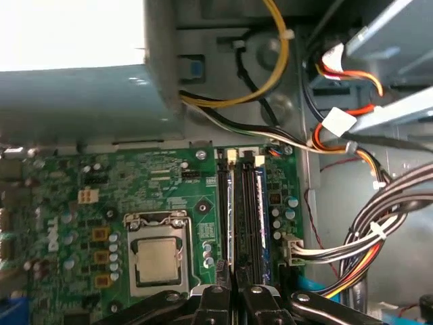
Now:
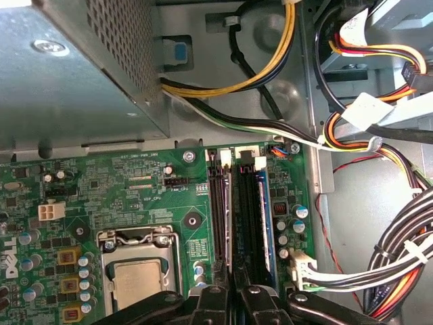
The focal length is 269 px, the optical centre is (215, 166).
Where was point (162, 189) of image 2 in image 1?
[178, 181]
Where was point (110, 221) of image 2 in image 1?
[135, 206]
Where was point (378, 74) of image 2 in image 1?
[359, 90]
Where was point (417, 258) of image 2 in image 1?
[379, 235]
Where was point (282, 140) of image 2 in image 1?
[278, 143]
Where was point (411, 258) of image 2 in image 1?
[374, 235]
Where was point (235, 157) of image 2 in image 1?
[239, 156]
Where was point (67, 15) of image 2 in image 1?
[151, 64]
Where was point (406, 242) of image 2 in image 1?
[371, 223]
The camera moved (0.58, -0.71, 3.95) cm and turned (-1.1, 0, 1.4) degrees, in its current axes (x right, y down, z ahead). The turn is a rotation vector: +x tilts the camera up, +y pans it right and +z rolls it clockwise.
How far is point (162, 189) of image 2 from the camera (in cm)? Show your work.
Same point in image 1: (178, 181)
Lens distortion: small
Corrected for the turn = (178, 181) rotated by (1.1, 0, -1.4) degrees = (178, 177)
Shift in x = 178 - 162 = 16 px
Pixels from centre = 178 - 215 = -37 px
Depth = (focal length * move right - pixels from centre * move ahead) / shift = (269 * 0.58 - (-37) * 3.95) / 16 = (156.02 - (-146.15)) / 16 = 302.17 / 16 = 18.9 cm
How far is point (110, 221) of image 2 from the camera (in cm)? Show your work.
Same point in image 1: (135, 206)
Lens distortion: small
Corrected for the turn = (135, 206) rotated by (1.1, 0, -1.4) degrees = (136, 203)
Shift in x = 136 - 110 = 26 px
Pixels from centre = 136 - 215 = -79 px
Depth = (focal length * move right - pixels from centre * move ahead) / shift = (269 * 0.58 - (-79) * 3.95) / 26 = (156.02 - (-312.05)) / 26 = 468.07 / 26 = 18.0 cm
